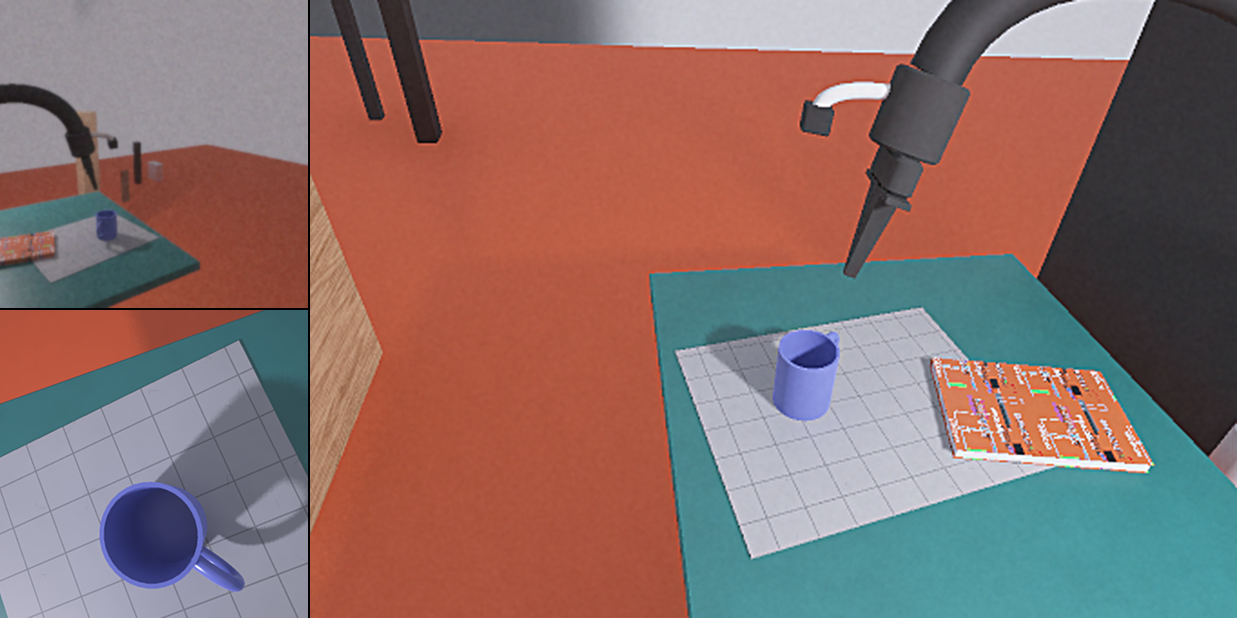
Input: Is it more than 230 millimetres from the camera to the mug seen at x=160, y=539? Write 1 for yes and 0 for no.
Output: 1
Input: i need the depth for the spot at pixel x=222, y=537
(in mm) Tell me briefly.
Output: Close to 292 millimetres.
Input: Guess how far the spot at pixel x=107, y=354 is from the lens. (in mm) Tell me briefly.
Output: The camera is 1211 millimetres from the spot at pixel x=107, y=354.
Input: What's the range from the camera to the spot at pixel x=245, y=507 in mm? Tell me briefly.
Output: The spot at pixel x=245, y=507 sits about 291 millimetres away.
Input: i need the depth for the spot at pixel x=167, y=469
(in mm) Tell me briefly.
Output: 306 millimetres.
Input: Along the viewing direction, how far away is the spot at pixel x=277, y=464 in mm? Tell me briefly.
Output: I'd estimate 290 millimetres.
